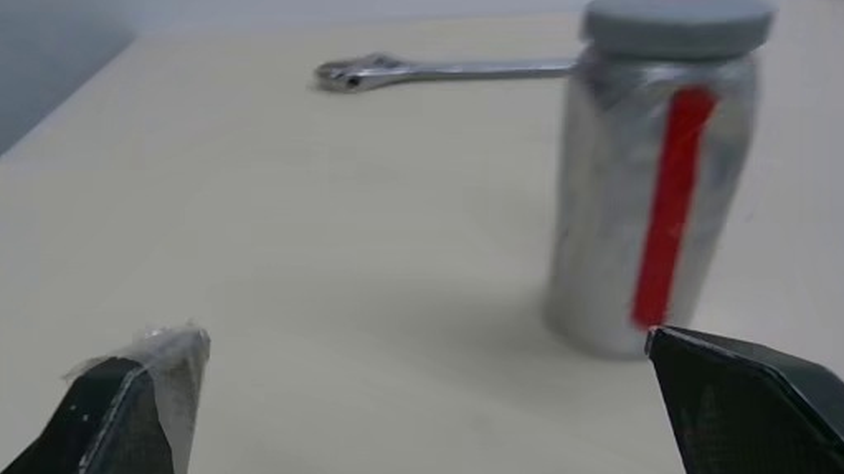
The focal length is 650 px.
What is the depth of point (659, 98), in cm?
17.1
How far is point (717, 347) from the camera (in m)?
0.084
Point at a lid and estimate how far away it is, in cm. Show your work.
Location: (666, 25)
Edges: (583, 25), (768, 25)
Apparent span = 768 - 583 = 185 px
Actual span ≈ 4.5 cm
Depth = focal length · actual span / apparent span = 650 · 4.5 / 185 = 15.8 cm
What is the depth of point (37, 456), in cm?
6.4
